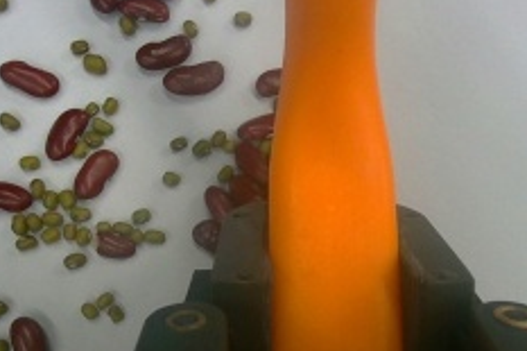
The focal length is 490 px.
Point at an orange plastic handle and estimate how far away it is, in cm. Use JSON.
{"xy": [333, 229], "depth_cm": 7.6}
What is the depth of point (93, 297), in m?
0.137
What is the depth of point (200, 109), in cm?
14.7
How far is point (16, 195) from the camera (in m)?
0.133
